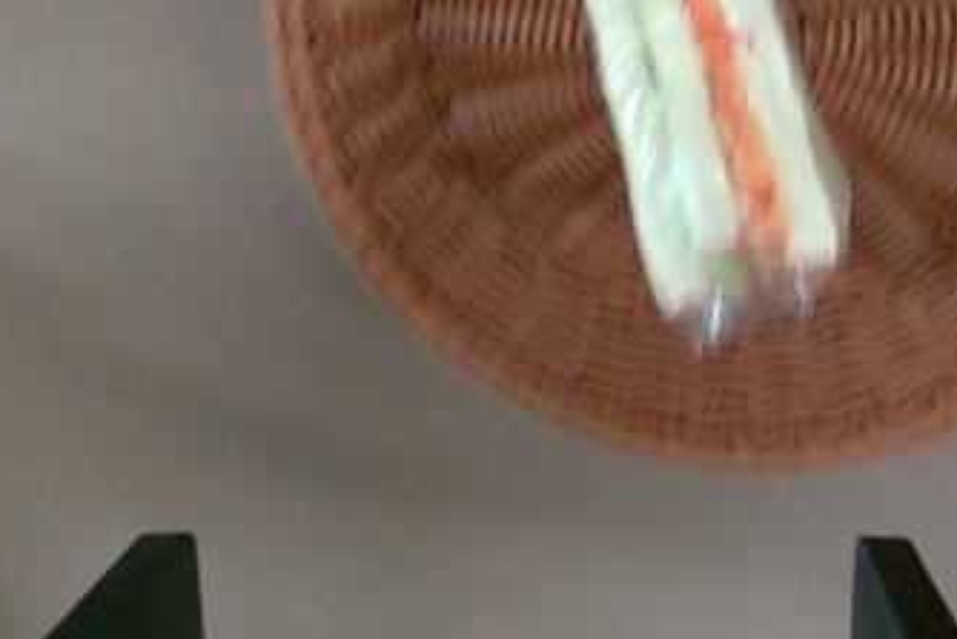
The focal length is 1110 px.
Which direction and how far sideways to align the fingertips with the sandwich near 697,53, in cm? A rough figure will do.
=> 3 centimetres right
Would the tool's pointing direction hit within 5 centimetres of the round reddish-brown wicker basket near 353,10?
=> No
What advance is still needed to bring the fingertips level with the round reddish-brown wicker basket near 353,10, in cm? A rough figure will do.
=> 22 centimetres
